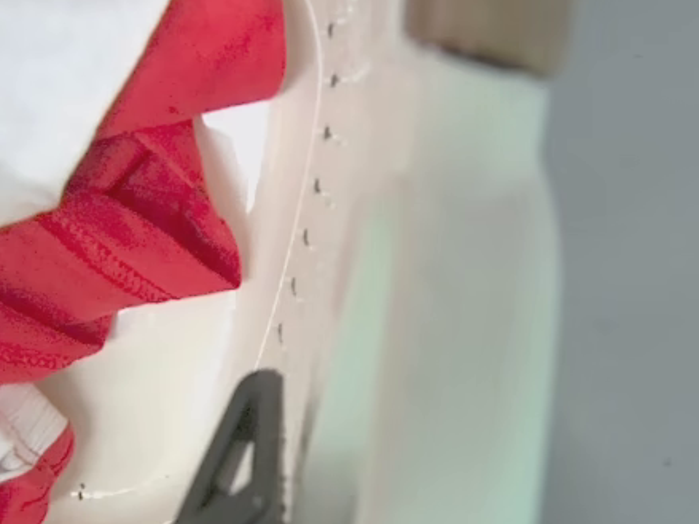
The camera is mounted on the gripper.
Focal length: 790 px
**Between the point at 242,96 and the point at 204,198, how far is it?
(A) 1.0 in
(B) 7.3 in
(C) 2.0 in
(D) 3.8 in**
(A)

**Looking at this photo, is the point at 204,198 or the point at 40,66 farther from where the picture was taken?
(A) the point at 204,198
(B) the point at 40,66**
(A)

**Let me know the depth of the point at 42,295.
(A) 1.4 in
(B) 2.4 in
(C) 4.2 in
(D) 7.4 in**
(D)

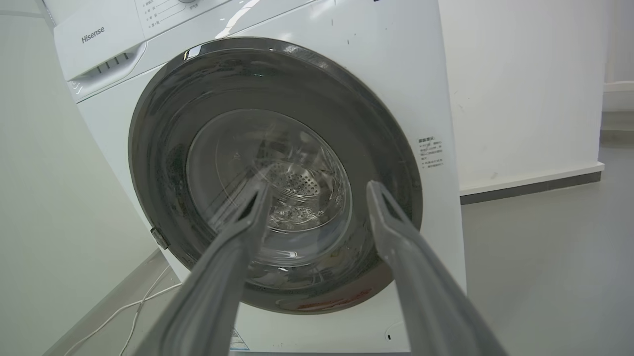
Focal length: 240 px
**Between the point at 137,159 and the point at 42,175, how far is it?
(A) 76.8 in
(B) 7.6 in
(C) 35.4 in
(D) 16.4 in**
(C)

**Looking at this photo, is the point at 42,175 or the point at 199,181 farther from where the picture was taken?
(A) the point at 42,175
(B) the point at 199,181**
(A)

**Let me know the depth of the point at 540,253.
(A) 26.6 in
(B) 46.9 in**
(A)

